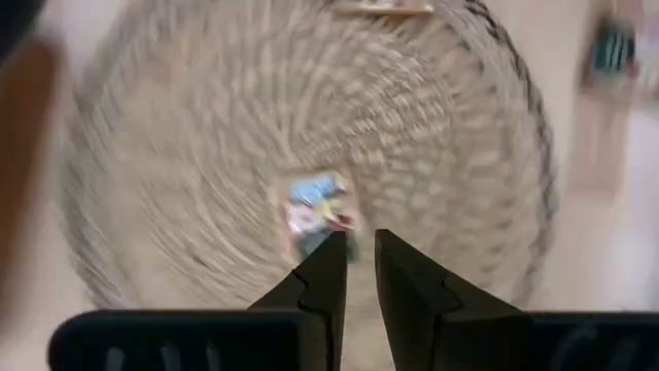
What is the depth gap between the gripper fingertips and the flat square tea sachet at 317,210, along the approach direction only (m)? Just the number. Answer: 0.13
Is the flat square tea sachet at 317,210 on the left or right of the gripper as seen in the photo? Answer: left
